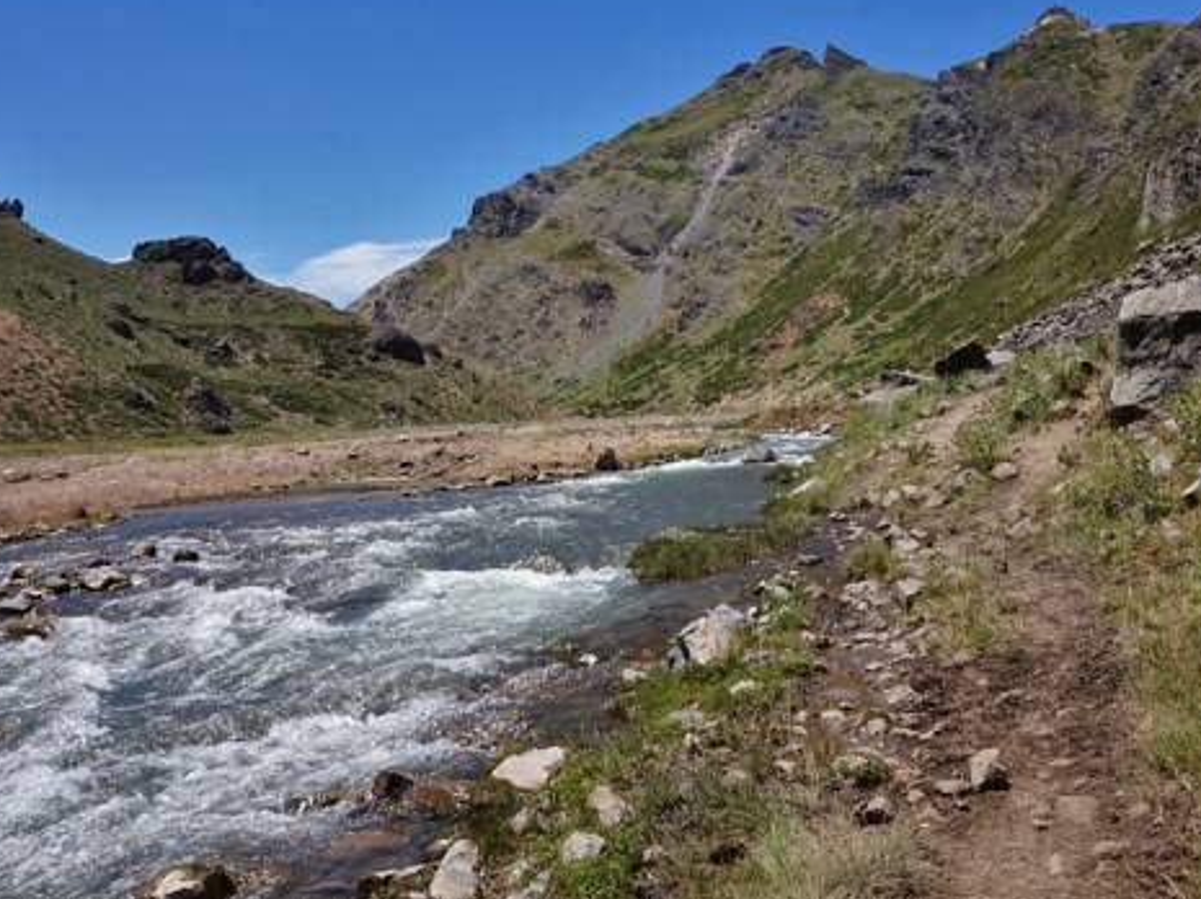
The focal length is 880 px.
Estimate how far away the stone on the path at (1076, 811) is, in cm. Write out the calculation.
Edge pixels: (1053, 809), (1098, 809)
Real size ~ 35.4 cm
Apparent size = 1098 - 1053 = 45 px
Distance = focal length * real size / apparent size = 880 * 35.4 / 45 = 692.3 cm
